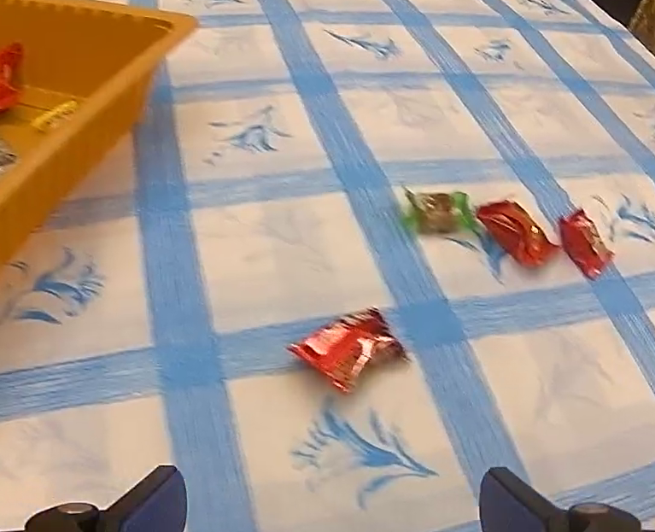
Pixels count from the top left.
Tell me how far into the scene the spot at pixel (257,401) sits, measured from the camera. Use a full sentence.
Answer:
Measured from the camera, the spot at pixel (257,401) is 26.8cm away.
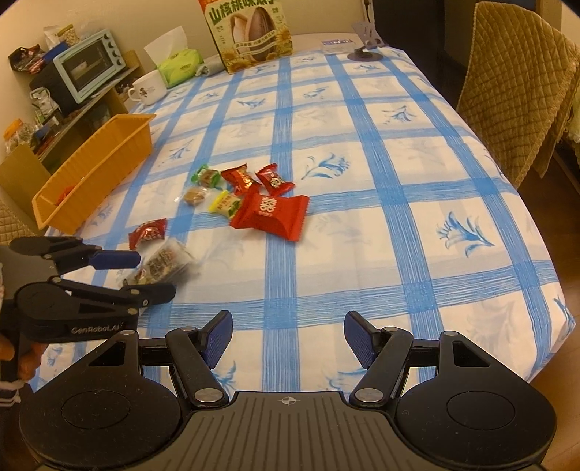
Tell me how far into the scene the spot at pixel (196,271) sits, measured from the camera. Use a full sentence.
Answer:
Measured from the camera, the spot at pixel (196,271) is 25.8cm away.
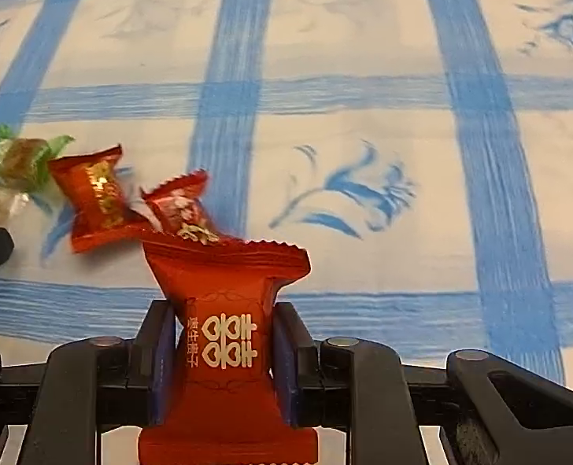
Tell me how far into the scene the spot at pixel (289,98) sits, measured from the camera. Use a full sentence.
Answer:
Measured from the camera, the spot at pixel (289,98) is 26.6cm away.
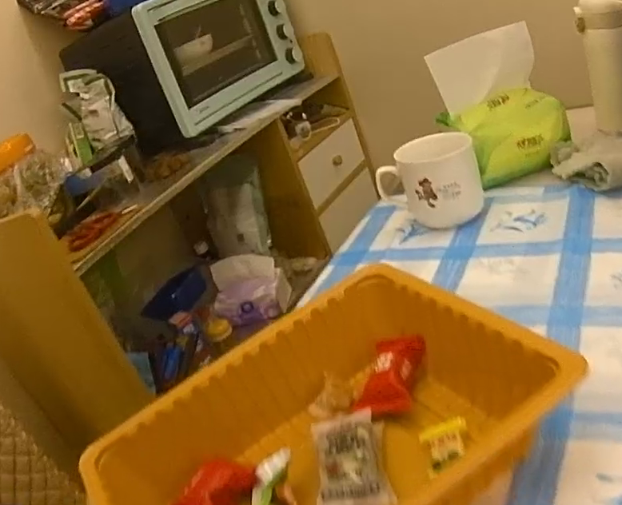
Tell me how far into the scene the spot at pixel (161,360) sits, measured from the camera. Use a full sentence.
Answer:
Measured from the camera, the spot at pixel (161,360) is 99.5cm away.
